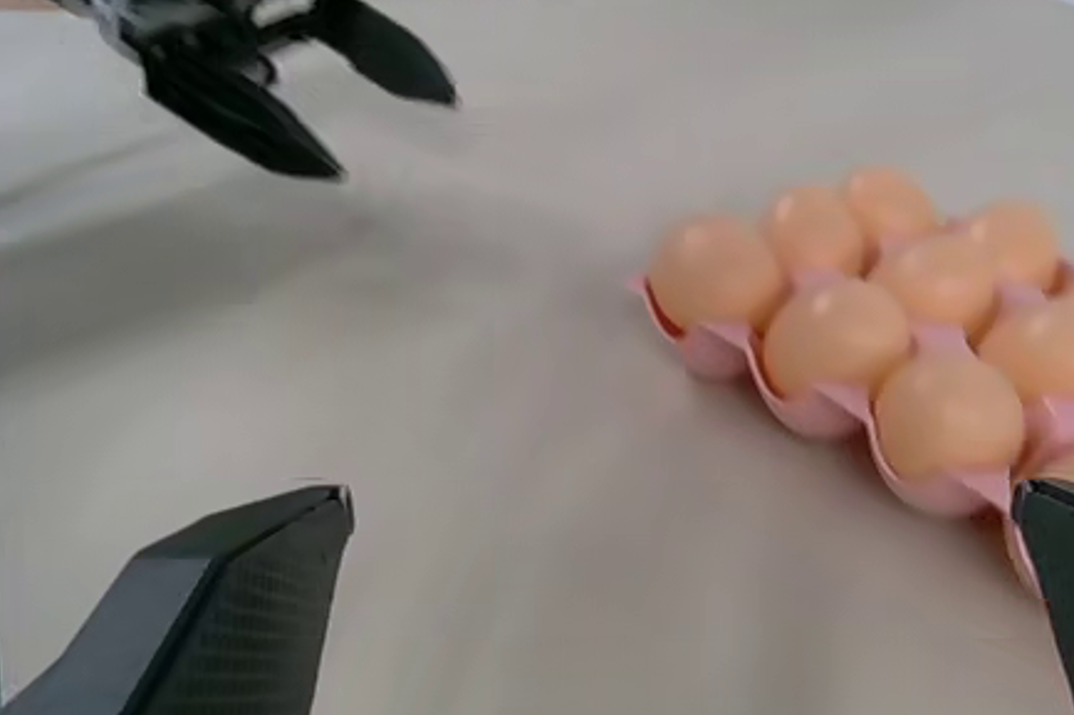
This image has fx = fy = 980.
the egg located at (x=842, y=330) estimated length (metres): 0.043
